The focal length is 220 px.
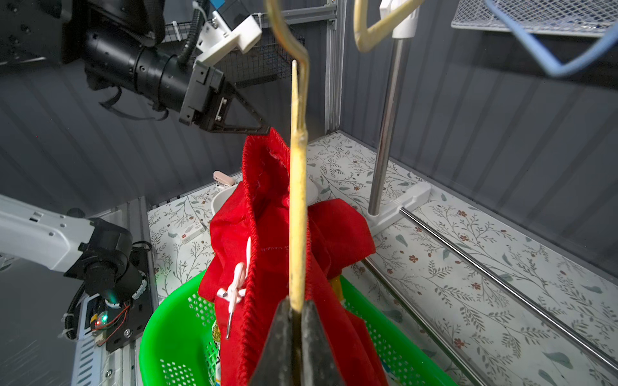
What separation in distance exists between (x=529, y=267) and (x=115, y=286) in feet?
2.496

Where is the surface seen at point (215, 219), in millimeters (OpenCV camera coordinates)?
(-106, 35, 274)

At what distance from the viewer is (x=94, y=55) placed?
0.217 meters

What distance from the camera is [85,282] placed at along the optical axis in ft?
1.114

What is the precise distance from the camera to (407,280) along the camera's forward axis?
41.1 centimetres

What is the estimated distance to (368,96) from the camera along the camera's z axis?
74.3 cm

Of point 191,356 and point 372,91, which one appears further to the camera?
point 372,91

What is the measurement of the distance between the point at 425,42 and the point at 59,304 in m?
0.966

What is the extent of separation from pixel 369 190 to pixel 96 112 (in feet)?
2.322

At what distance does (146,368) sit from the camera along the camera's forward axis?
257 mm

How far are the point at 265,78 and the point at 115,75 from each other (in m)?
0.370

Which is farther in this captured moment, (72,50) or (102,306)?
(102,306)

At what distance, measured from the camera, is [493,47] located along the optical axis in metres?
0.434

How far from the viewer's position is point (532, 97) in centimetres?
41.3

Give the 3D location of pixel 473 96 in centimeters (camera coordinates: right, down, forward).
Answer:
(39.7, -19.8, 49.1)

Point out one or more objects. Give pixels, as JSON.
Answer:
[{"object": "pale yellow plastic hanger", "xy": [298, 200]}]

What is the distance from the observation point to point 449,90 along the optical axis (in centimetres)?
52.7

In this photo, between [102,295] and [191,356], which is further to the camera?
[102,295]
